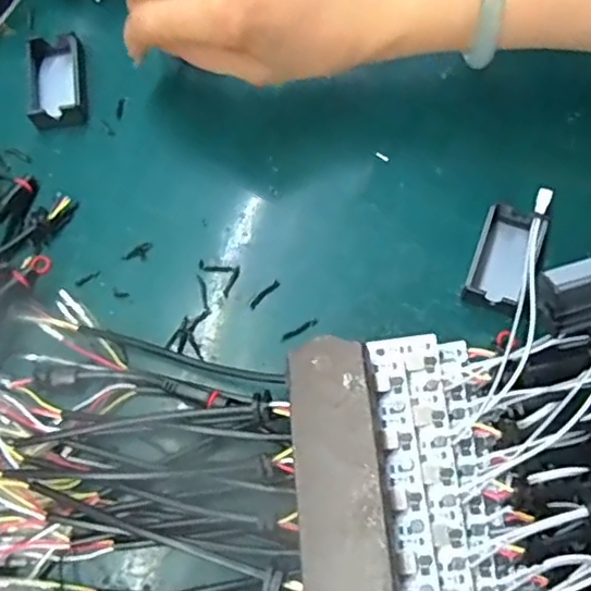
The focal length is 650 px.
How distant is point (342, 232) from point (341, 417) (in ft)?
0.376

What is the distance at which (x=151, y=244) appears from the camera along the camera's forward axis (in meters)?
0.351

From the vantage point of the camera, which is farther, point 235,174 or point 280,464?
point 235,174

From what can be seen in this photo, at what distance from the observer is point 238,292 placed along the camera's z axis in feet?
1.107

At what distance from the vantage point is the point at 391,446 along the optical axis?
0.896 ft

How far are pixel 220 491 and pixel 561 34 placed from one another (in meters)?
0.269

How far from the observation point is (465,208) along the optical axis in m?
0.343

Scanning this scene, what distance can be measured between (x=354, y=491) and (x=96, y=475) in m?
0.122

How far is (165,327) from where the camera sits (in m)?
0.329

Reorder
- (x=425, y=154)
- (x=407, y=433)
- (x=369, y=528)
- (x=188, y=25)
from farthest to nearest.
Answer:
(x=425, y=154) > (x=188, y=25) > (x=407, y=433) > (x=369, y=528)

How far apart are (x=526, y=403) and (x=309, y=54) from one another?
0.197 m

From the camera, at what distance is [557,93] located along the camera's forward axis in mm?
359

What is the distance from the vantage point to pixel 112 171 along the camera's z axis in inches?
14.41

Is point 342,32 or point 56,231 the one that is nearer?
point 342,32

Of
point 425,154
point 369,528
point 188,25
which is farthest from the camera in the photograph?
point 425,154

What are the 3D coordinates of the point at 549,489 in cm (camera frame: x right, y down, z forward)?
(11.0, 8.4, 27.8)

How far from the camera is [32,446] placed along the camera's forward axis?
301 millimetres

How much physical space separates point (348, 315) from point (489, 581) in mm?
135

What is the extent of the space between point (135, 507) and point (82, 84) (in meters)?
0.241

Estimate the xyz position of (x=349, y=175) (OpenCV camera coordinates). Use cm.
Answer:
(3.0, -6.6, 35.6)

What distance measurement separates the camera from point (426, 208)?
344 mm

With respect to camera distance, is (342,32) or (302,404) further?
(342,32)

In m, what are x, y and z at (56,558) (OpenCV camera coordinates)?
(-0.106, 0.117, 0.292)
